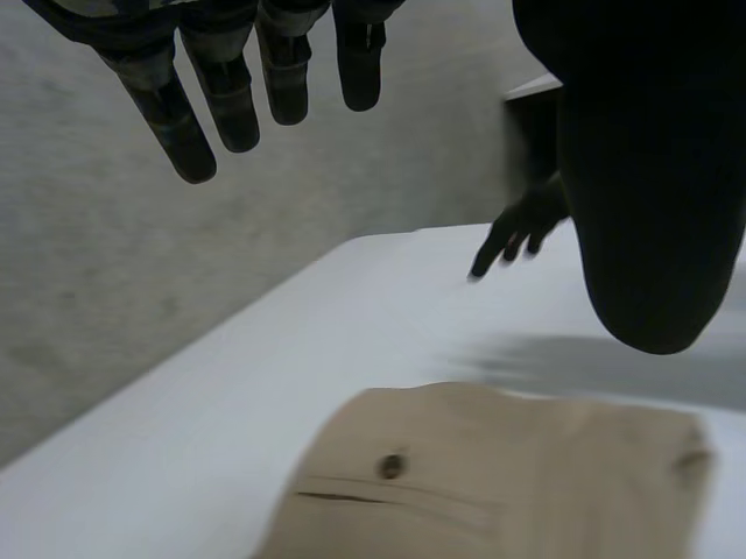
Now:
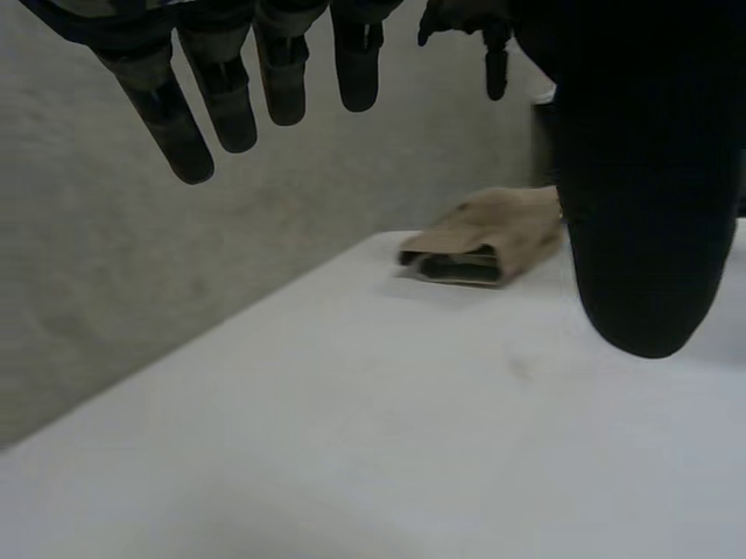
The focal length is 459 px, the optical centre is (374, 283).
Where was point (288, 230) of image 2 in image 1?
[261, 241]
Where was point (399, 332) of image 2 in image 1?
[372, 342]
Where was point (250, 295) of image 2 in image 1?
[225, 310]
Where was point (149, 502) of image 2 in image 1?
[121, 535]
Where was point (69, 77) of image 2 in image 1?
[21, 100]
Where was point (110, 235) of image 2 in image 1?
[74, 259]
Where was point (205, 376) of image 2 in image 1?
[180, 398]
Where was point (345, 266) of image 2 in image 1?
[320, 274]
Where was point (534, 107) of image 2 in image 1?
[505, 104]
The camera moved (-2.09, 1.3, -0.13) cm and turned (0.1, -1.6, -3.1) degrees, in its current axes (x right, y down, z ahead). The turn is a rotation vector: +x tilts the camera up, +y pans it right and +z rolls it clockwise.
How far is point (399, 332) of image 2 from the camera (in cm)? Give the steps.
In image 1: (372, 342)
Lens distortion: small
With the camera's turn undone = (372, 342) rotated by (-0.1, 1.6, 3.1) degrees = (382, 343)
Shift in x = 382 - 399 = -17 px
Pixels from centre = 382 - 374 = 8 px
Depth = (focal length * move right - pixels from centre * move ahead) / shift = (459 * (-2.09) - 8 * (-0.13)) / (-17) = (-959.31 - (-1.04)) / (-17) = -958.27 / (-17) = 56.4 cm
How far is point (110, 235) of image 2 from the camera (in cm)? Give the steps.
In image 1: (74, 259)
Lens distortion: small
With the camera's turn undone = (74, 259) rotated by (-0.1, 1.6, 3.1) degrees = (94, 245)
Shift in x = 94 - 110 = -16 px
Pixels from centre = 94 - 374 = -280 px
Depth = (focal length * move right - pixels from centre * move ahead) / shift = (459 * (-2.09) - (-280) * (-0.13)) / (-16) = (-959.31 - 36.4) / (-16) = -995.71 / (-16) = 62.2 cm
